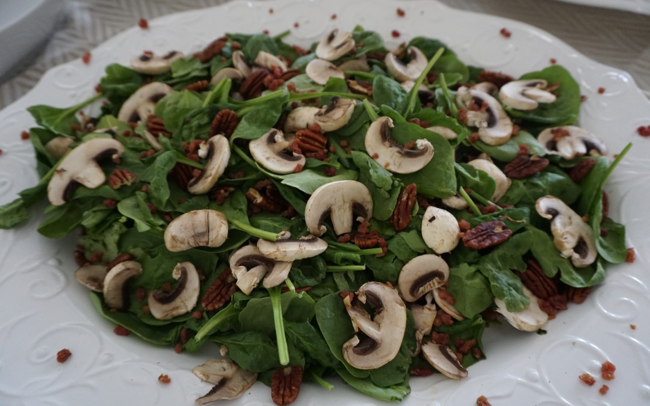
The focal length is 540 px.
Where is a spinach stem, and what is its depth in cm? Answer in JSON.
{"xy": [278, 325], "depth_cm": 28.5}
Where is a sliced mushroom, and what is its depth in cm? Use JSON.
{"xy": [375, 326], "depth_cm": 29.1}
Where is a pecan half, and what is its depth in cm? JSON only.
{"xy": [486, 235], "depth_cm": 31.4}
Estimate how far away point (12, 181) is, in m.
0.351
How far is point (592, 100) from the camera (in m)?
0.387
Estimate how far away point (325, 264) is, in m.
0.308
